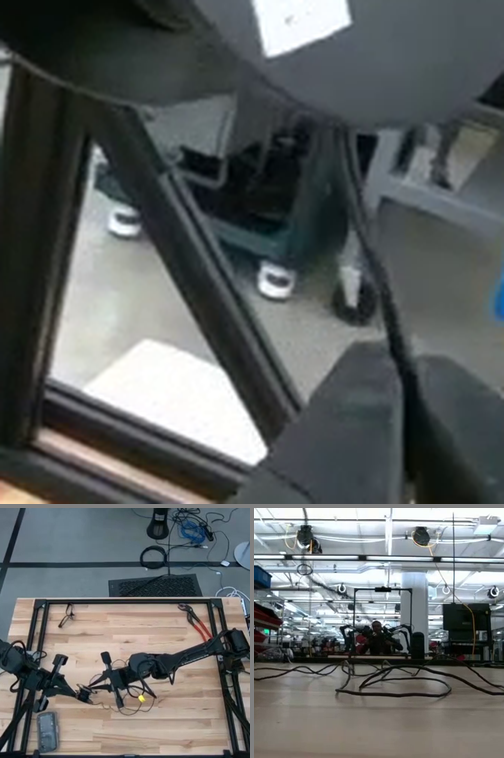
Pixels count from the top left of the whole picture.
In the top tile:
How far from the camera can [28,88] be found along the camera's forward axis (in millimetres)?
443

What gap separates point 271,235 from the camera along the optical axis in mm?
2492

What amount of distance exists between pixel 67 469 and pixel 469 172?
238.6cm

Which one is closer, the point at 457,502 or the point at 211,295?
the point at 457,502

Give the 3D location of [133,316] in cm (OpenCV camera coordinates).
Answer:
(-26.4, 14.5, 223.0)

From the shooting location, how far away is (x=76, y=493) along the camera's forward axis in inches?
20.04

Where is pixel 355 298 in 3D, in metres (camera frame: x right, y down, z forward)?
(0.266, 0.116, 2.447)

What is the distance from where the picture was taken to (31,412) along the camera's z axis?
0.518 meters

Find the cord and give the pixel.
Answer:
[388,301]

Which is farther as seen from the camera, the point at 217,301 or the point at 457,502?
the point at 217,301

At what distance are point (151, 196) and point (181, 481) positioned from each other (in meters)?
0.180

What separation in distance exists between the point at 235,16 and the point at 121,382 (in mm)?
575

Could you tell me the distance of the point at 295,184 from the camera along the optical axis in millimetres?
2564

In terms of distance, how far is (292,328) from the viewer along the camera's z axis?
92.29 inches

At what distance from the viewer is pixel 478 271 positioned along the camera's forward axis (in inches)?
112.92

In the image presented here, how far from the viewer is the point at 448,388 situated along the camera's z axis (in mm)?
93

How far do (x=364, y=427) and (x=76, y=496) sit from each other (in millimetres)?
451

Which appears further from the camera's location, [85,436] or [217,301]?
[85,436]
